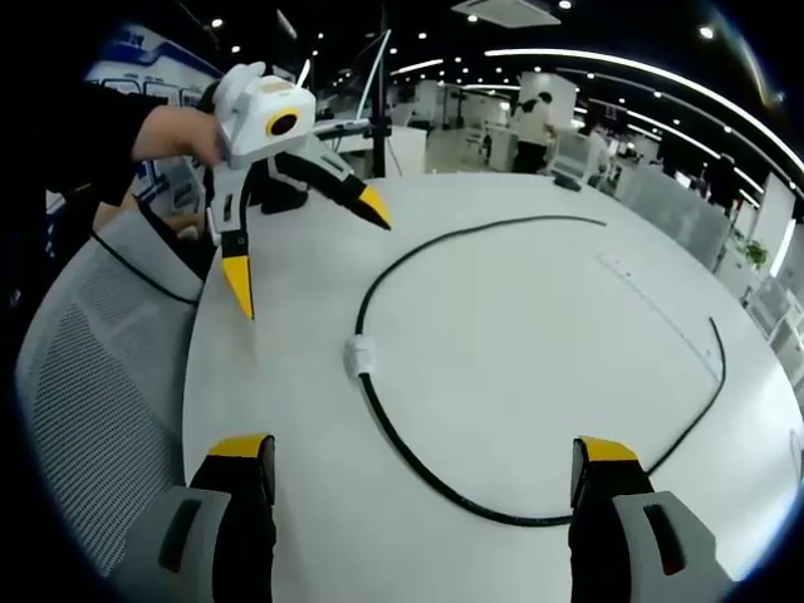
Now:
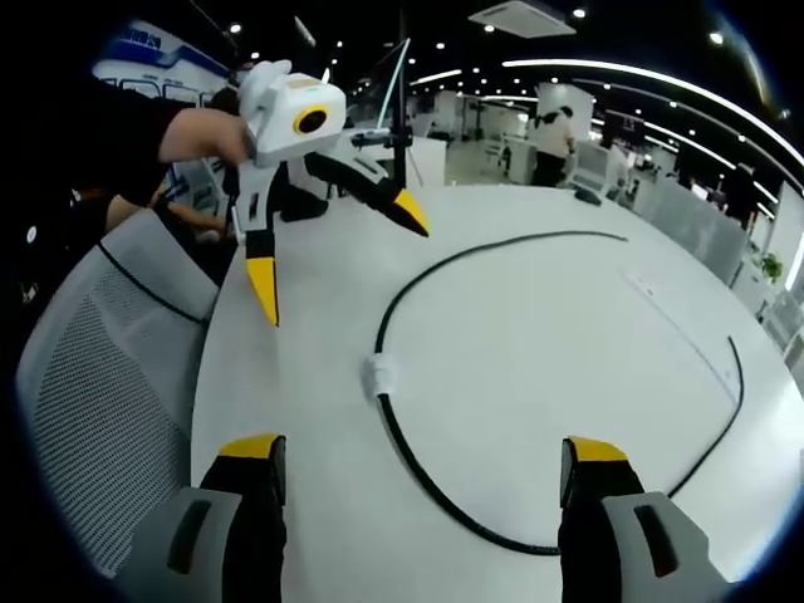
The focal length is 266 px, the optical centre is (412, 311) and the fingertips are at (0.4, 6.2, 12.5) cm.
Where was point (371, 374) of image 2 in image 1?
[352, 355]
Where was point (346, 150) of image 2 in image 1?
[314, 148]
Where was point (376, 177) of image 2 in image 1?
[342, 175]
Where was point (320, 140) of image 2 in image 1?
[290, 140]
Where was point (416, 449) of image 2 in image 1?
[399, 426]
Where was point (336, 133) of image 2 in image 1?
[305, 134]
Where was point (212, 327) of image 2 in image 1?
[198, 322]
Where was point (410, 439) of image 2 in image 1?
[391, 416]
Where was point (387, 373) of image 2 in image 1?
[367, 353]
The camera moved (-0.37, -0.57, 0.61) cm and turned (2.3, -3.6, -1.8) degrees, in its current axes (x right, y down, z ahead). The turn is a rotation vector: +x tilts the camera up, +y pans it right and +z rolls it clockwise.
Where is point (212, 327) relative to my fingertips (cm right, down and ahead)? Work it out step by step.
In image 1: (198, 322)
Lens distortion: too large to triangulate
Estimated depth ≈ 23.8 cm
Right of the camera ≈ -22.4 cm
Down from the camera ≈ 1.8 cm
From the fingertips = (right, down, depth) - fingertips = (-22.4, 1.8, 23.8) - (0.4, 6.2, 12.5) = (-22.8, -4.4, 11.3) cm
Would closing now pinch that exact spot? no
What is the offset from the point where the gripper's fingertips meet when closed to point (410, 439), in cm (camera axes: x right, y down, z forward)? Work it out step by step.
In image 1: (391, 416)
Lens distortion: too large to triangulate
Estimated depth ≈ 16.3 cm
Right of the camera ≈ -0.1 cm
Down from the camera ≈ 8.5 cm
From the fingertips = (right, down, depth) - fingertips = (-0.1, 8.5, 16.3) - (0.4, 6.2, 12.5) = (-0.5, 2.3, 3.8) cm
Would closing now pinch that exact spot? no
